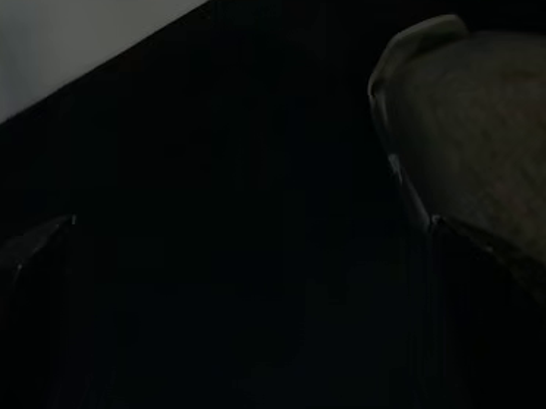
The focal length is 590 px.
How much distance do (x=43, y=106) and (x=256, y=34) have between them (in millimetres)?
159

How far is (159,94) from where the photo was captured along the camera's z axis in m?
0.409

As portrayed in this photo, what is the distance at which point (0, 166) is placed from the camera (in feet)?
1.339

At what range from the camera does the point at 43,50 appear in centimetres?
39.2

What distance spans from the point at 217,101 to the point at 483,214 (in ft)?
0.952

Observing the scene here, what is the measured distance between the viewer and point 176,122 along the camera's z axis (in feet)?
1.361

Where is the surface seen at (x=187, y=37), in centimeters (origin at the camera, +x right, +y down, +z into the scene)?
(-6.0, -11.6, 40.1)

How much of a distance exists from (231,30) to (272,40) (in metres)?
0.030

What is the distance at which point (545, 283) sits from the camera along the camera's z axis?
8.6 cm

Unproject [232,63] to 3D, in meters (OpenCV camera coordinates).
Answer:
(-0.029, -0.099, 0.409)

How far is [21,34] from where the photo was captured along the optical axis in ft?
1.273

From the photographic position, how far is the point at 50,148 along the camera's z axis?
0.409m

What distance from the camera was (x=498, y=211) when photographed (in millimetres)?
145

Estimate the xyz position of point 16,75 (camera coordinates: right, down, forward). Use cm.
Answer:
(-18.0, -9.1, 39.4)

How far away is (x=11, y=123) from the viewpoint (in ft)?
1.318
